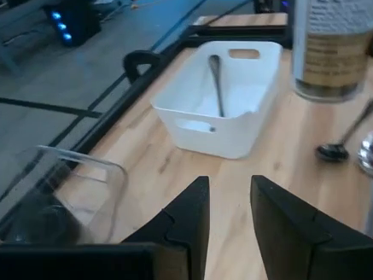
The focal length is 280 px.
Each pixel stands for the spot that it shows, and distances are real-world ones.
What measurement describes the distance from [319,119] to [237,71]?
0.549 ft

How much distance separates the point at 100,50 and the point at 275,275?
138.88 inches

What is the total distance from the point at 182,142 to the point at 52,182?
20.4 centimetres

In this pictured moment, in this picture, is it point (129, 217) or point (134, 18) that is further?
point (134, 18)

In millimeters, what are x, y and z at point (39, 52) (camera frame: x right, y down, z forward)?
(-1871, -1121, 3671)

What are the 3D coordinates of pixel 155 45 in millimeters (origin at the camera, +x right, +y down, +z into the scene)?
(-326, -1017, 3013)

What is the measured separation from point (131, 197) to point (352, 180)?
0.928ft

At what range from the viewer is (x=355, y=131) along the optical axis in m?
0.365

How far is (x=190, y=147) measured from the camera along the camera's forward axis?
16.13 inches

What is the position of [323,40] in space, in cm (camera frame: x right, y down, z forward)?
(9.2, -6.7, 17.9)

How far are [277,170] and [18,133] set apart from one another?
2.481 metres

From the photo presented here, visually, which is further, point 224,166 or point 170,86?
point 170,86

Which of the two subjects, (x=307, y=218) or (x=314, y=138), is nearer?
(x=307, y=218)

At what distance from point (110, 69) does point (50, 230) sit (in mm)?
2797

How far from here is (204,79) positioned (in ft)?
1.603

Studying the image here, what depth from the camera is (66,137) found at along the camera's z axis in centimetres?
212.6

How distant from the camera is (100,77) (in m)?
2.764

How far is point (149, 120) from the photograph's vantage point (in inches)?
19.73

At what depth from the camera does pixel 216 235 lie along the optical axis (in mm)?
309

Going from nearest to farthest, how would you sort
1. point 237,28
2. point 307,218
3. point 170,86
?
point 307,218, point 170,86, point 237,28

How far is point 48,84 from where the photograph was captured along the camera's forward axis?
9.576ft

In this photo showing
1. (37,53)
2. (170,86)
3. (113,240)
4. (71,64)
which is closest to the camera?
(113,240)

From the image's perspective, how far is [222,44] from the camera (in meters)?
0.483
